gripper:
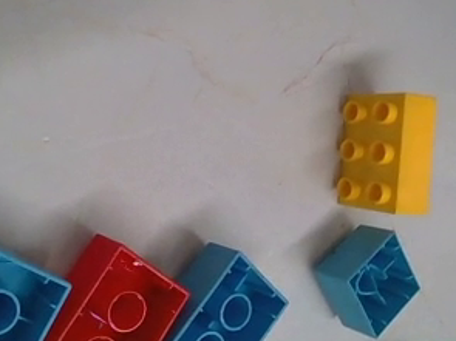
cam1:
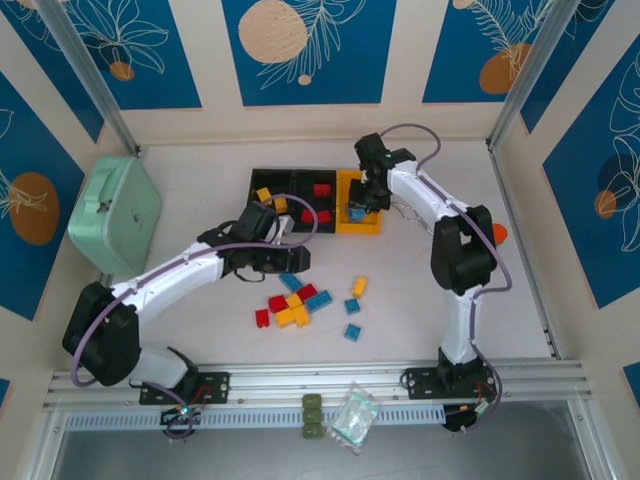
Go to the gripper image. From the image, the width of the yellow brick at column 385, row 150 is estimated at 0.038 metres.
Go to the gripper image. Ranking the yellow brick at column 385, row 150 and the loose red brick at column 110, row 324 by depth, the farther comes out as the yellow brick.
